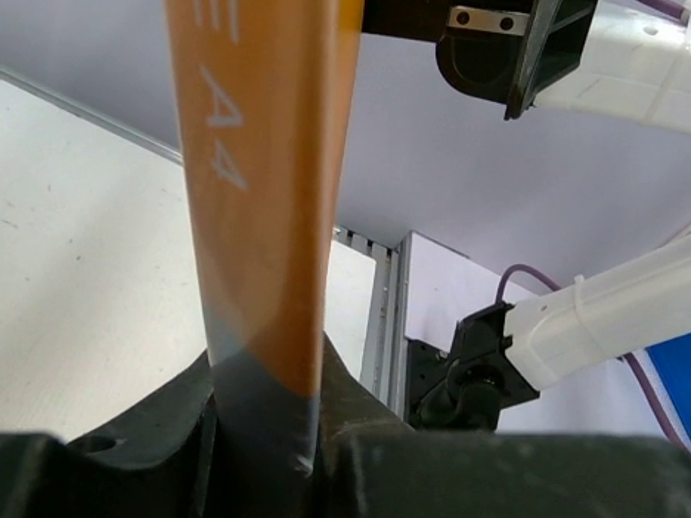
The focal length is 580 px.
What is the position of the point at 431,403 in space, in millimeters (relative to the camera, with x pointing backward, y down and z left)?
(-563, 139, -82)

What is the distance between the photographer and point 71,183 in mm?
574

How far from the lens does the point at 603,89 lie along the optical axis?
1.137ft

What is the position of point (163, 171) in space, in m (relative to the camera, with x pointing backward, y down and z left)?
(-0.653, -0.100, 0.209)

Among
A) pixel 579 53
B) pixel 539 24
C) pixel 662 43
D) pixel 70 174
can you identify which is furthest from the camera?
pixel 70 174

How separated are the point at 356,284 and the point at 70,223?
321 millimetres

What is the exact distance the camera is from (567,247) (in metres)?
0.797

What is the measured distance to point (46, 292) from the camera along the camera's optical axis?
0.481 meters

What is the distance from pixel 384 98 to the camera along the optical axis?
0.681 m

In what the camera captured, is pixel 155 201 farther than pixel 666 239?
No

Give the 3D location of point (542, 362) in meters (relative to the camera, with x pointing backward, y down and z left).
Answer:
(-0.476, 0.083, -0.157)

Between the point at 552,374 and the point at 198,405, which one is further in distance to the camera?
the point at 552,374

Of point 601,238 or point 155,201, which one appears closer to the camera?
point 155,201

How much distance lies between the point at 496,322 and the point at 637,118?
0.214 meters

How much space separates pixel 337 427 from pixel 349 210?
2.320 feet

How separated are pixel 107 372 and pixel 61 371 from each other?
1.40 inches

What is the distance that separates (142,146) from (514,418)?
530 millimetres

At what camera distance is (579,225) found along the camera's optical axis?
0.772 m

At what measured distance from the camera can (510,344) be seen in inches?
19.07

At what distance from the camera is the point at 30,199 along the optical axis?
536 millimetres

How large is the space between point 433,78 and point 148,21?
0.326 metres

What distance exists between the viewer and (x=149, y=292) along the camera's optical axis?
1.755 ft

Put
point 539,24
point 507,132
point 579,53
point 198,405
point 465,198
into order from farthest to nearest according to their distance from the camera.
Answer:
point 465,198 > point 507,132 > point 579,53 > point 539,24 > point 198,405
